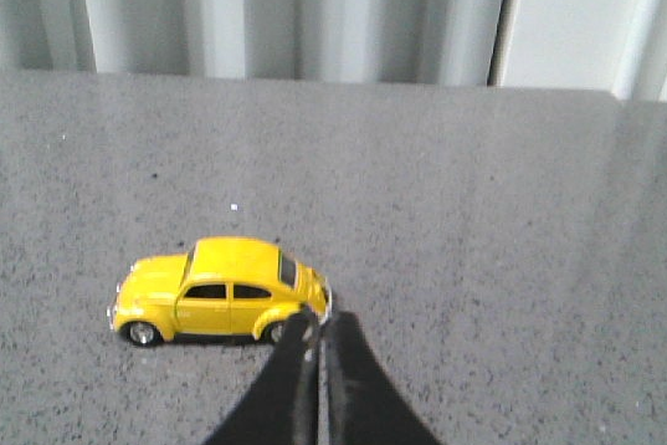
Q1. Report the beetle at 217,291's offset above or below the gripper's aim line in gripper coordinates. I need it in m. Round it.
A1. 0.08 metres down

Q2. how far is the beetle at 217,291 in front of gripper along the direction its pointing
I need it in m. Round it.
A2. 0.16 metres

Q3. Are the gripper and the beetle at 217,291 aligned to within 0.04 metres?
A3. no

